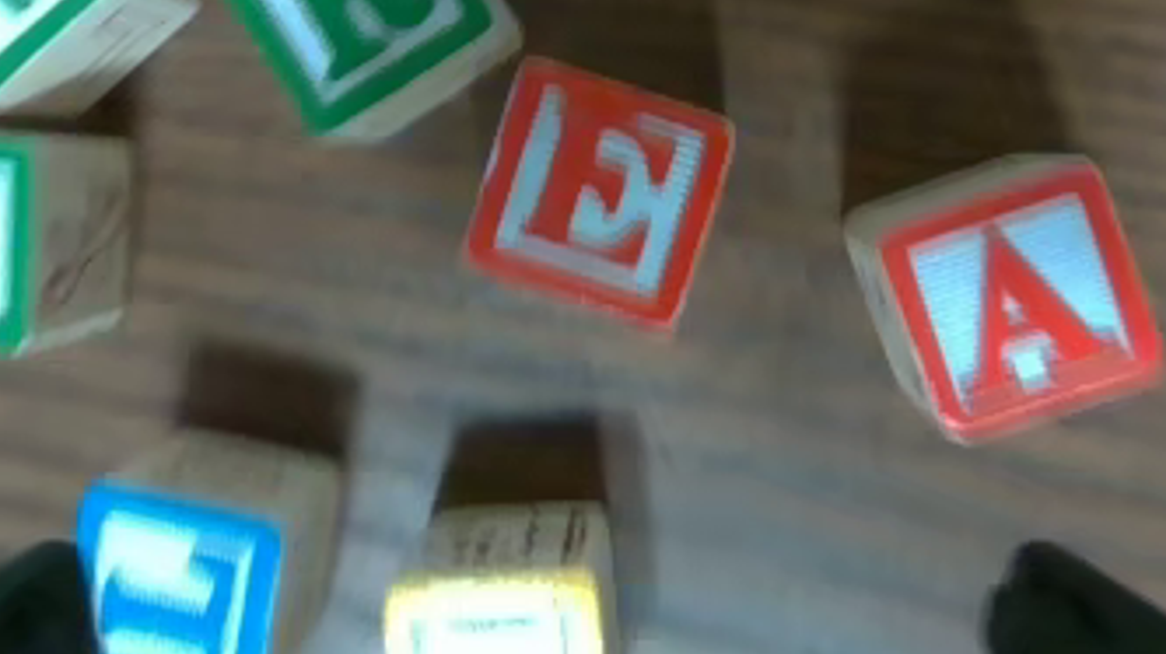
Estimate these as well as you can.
Prompt: i wonder if the red-lettered wooden cube at pixel (607, 173) is wider than 5 centimetres
(Y/N)
Response: N

Prompt: In the actual world, the red-lettered wooden cube at pixel (607, 173) is how far from the yellow-topped cube at pixel (498, 610) in centimeters? No need to be exact.
Response: 6

Prompt: Could you estimate how far the red-lettered wooden cube at pixel (607, 173) is from the camera in centimeters? No need to be exact.
Response: 15

